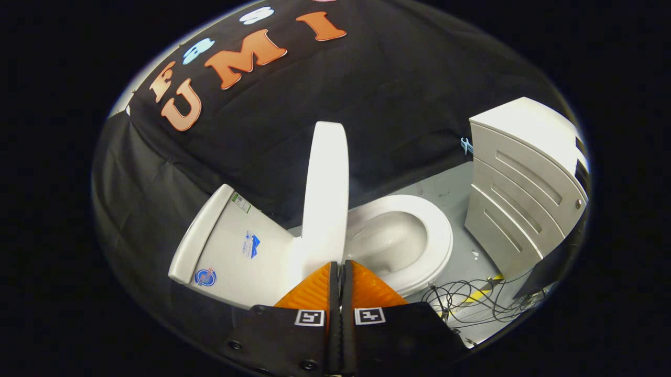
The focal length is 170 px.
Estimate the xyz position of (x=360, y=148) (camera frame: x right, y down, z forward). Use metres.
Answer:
(0.121, -0.308, 0.951)

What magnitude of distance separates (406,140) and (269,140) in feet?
2.587

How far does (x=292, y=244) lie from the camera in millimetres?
569

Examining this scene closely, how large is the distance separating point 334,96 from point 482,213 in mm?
874

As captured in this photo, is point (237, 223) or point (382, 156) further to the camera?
point (382, 156)

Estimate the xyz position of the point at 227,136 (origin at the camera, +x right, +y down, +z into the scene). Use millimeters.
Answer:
(-625, -379, 755)

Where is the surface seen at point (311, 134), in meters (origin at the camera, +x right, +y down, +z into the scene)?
(-0.150, -0.369, 0.848)

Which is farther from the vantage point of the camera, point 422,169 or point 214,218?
point 422,169

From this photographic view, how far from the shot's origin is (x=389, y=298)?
8.1 cm

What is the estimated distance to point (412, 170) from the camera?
1.108 m

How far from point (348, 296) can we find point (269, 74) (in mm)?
943

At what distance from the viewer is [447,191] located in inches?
36.23

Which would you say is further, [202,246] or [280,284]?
[280,284]

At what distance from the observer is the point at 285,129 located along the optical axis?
80.0 centimetres

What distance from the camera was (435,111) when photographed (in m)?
0.796

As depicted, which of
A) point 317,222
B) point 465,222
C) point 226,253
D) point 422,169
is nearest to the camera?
point 317,222

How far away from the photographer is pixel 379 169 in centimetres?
107.9

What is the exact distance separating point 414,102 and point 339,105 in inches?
16.89

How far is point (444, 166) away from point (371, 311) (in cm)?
126.4

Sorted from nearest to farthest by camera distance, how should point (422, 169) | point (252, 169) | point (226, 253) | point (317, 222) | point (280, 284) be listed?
point (317, 222)
point (226, 253)
point (280, 284)
point (252, 169)
point (422, 169)

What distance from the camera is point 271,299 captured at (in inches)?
13.61

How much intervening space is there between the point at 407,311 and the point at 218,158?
3.771 feet

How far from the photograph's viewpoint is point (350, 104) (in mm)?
755
